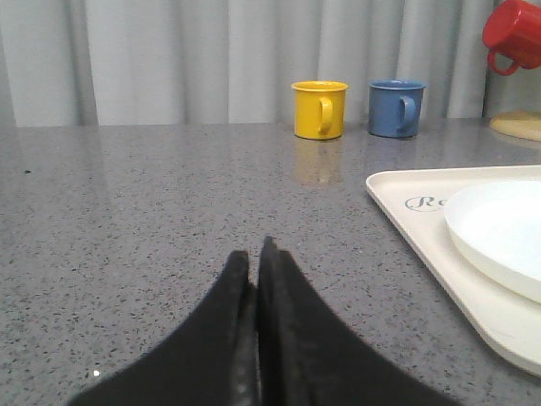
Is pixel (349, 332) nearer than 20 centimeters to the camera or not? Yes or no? Yes
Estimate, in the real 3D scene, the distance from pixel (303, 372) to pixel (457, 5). 74.1 centimeters
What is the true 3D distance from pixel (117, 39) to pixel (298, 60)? 26.3 centimeters
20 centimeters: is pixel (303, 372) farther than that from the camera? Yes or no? No
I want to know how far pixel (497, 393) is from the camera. 21.7 centimeters
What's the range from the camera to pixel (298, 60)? 69.6 centimeters
